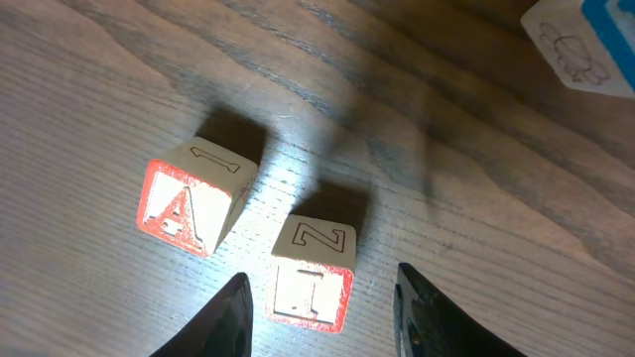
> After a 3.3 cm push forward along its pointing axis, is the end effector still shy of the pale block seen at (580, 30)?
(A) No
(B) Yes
A
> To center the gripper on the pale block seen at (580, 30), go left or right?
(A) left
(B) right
B
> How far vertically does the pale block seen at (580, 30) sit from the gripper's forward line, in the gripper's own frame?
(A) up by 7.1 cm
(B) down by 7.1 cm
A
